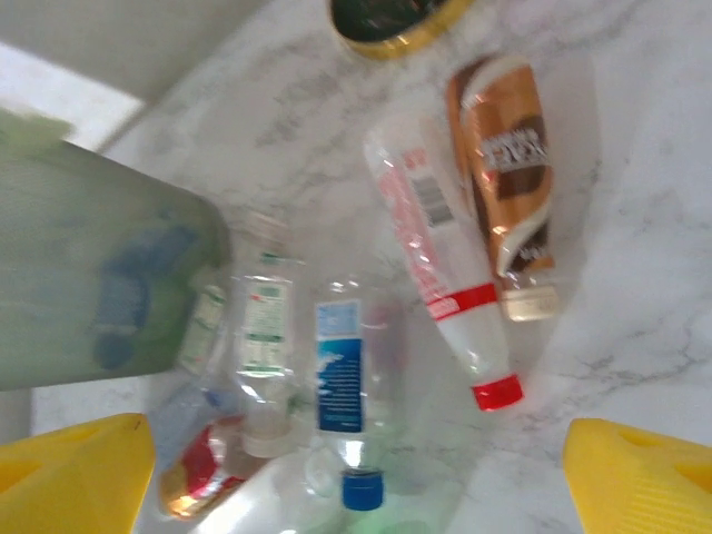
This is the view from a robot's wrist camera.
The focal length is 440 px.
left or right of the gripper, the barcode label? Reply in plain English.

I'm going with right.

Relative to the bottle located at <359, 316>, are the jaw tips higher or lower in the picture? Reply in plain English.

The jaw tips are lower in the picture.

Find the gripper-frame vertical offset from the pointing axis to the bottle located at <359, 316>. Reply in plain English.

Shift 8.3 centimetres down.

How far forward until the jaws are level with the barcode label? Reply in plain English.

Around 20.7 centimetres forward.

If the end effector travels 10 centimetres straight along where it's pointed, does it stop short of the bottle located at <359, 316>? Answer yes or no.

yes

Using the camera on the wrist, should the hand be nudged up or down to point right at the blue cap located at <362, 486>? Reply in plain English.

Down, as the camera sees it.

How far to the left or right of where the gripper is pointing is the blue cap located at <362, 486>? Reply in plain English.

Maybe 0.2 centimetres right.

